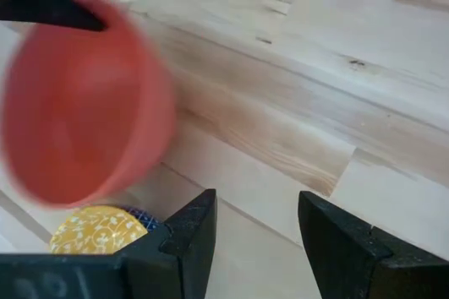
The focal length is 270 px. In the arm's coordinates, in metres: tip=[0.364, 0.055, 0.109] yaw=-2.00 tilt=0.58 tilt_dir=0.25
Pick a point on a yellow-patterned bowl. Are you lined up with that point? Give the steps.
Yellow-patterned bowl: pixel (101, 228)
Where the gripper would land: (302, 189)
Error right in the picture ≈ -0.145 m
Error up in the picture ≈ -0.031 m
Picture right, in the arm's axes = (cos(yaw), sin(yaw)) = (cos(-2.00), sin(-2.00)) = (-0.416, -0.909)
Picture up, in the arm's axes = (-sin(yaw), cos(yaw)) = (0.909, -0.416)
Move = error right × picture right + error up × picture up = -0.145 × (-0.416, -0.909) + (-0.031) × (0.909, -0.416) = (0.032, 0.145) m
New position = tip + move = (0.364, 0.055) + (0.032, 0.145) = (0.396, 0.200) m
Distance to move = √(0.032² + 0.145²) = 0.148 m
Lined up (within 0.02 m)? 0.148 ≥ 0.02, so no
